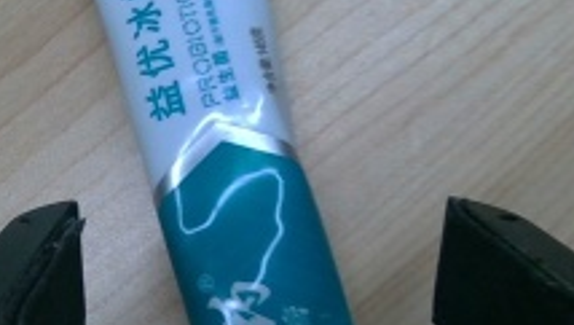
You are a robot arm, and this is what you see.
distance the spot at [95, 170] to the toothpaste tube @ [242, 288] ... 2.1 inches
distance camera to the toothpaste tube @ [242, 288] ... 4.6 inches
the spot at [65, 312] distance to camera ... 3.3 inches
